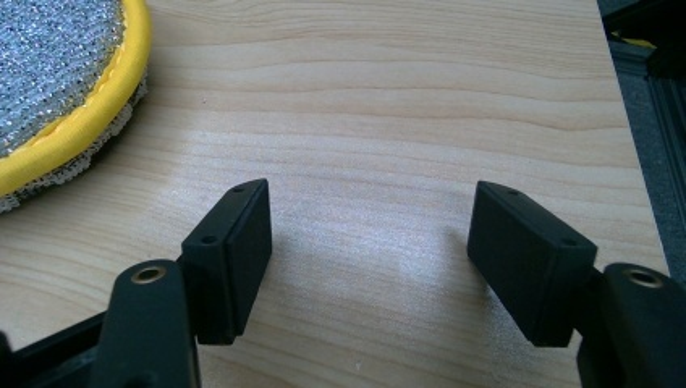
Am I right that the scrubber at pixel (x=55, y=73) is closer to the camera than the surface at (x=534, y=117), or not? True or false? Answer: True
